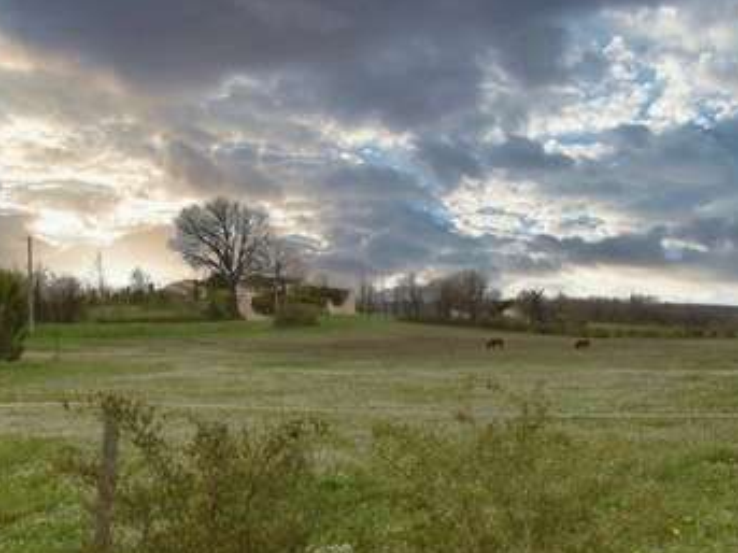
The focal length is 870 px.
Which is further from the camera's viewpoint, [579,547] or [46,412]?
[46,412]

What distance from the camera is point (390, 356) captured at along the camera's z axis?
5074 centimetres

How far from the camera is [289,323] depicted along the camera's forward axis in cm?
8231

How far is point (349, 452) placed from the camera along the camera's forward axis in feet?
50.5

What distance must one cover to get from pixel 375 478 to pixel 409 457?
4.94 meters

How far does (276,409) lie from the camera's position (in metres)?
19.0

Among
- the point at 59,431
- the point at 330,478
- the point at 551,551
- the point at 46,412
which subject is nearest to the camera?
the point at 551,551

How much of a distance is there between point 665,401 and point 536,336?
4775 centimetres

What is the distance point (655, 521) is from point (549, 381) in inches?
1000

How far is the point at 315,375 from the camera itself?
3590cm

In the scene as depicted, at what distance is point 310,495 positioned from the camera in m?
6.98

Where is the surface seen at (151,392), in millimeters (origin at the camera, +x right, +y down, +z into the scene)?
(-6365, 3607, 27918)

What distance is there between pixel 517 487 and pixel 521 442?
1.55ft

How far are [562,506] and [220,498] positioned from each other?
8.31ft

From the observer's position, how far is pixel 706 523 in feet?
32.8

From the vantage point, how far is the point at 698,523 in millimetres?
10041

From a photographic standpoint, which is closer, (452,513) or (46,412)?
(452,513)

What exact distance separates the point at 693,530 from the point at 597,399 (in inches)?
587

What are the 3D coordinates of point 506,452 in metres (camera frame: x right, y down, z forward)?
(1.09, 1.39, 6.71)

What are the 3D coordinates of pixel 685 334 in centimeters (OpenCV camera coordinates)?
(2616, 481, 6885)

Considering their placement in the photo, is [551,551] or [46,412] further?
[46,412]

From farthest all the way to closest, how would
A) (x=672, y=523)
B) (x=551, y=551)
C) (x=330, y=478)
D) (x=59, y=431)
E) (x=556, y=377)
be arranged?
(x=556, y=377)
(x=59, y=431)
(x=330, y=478)
(x=672, y=523)
(x=551, y=551)

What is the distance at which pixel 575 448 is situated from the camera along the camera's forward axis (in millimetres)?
7009
